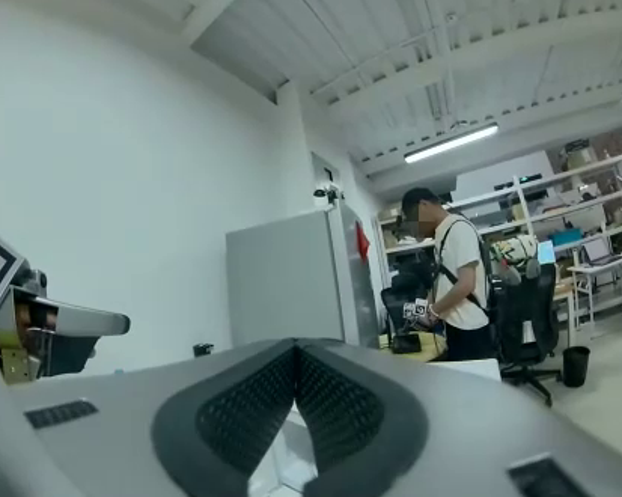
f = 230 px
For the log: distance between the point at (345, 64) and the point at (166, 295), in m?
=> 2.14
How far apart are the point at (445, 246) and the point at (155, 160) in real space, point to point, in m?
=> 1.52
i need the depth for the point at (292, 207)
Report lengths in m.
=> 1.58
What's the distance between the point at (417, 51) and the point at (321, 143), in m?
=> 1.21
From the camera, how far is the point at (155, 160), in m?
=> 0.86
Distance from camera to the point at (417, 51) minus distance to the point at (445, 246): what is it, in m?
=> 0.31
